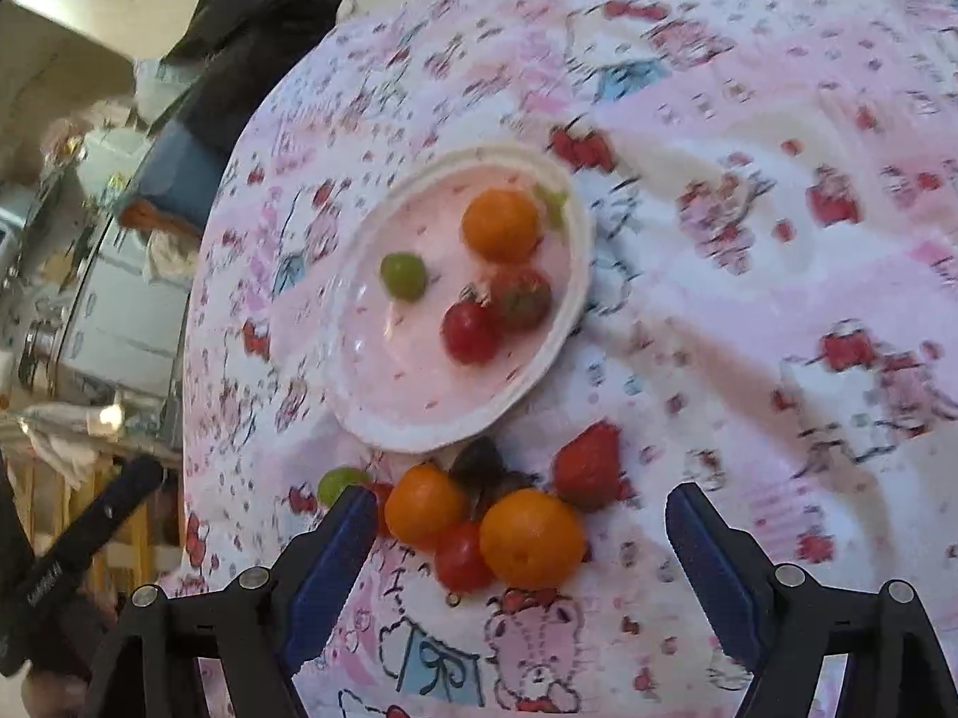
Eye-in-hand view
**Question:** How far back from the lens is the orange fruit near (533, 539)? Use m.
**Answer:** 0.154

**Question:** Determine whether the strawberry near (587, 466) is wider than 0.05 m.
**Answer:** no

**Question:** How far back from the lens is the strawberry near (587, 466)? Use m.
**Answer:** 0.166

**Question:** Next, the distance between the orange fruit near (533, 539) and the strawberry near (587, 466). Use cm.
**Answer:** 3.6

